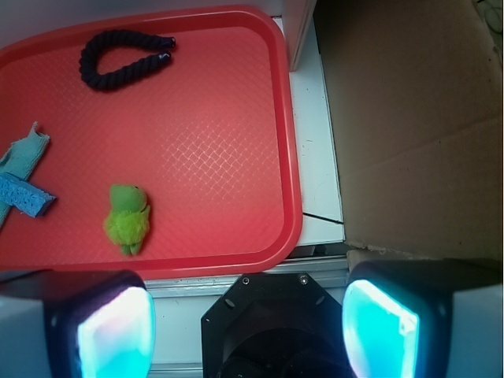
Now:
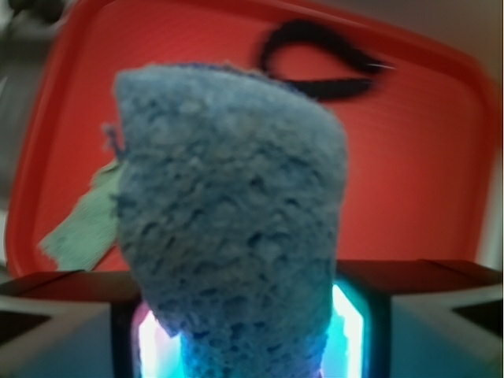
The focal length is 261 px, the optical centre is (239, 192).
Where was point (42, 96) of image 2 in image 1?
out of view
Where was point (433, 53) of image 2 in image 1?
[212, 16]
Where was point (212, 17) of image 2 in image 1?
[47, 50]
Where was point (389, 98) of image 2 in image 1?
[186, 62]
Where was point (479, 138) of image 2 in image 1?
[270, 66]
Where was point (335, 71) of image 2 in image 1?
[140, 56]
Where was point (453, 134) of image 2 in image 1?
[247, 70]
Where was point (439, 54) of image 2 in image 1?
[217, 14]
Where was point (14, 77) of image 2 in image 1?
out of view
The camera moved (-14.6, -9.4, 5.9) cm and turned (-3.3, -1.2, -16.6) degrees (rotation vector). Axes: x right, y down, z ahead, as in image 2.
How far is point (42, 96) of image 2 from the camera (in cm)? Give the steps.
Same point in image 1: out of view, so can't triangulate
Estimated depth ~ 22.3 cm
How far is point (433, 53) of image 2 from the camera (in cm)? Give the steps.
Same point in image 1: (212, 16)
Lens distortion: too large to triangulate
Estimated depth ~ 22.6 cm
